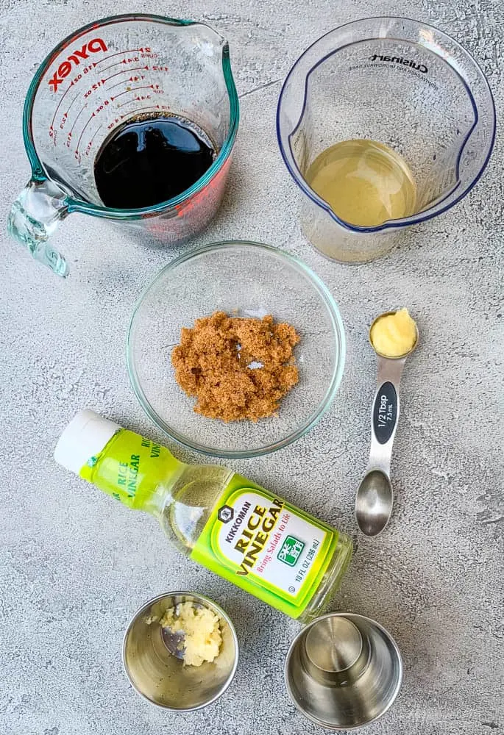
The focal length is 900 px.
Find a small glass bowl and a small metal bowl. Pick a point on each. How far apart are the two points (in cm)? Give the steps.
Small glass bowl: pixel (235, 297), depth ≈ 56.0 cm
Small metal bowl: pixel (170, 668), depth ≈ 54.3 cm
Offset in the image plane ≈ 23.0 cm
Depth offset = 56.0 - 54.3 = 1.7 cm
Straight-line distance = sqrt(offset in the image plane^2 + depth offset^2) = sqrt(23.0^2 + 1.7^2) = 23.1 cm
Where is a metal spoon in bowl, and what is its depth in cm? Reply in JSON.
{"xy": [382, 444], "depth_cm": 54.7}
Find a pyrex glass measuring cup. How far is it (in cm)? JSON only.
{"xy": [114, 98], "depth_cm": 52.3}
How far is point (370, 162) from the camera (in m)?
0.545
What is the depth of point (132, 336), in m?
0.555
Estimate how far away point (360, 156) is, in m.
0.545
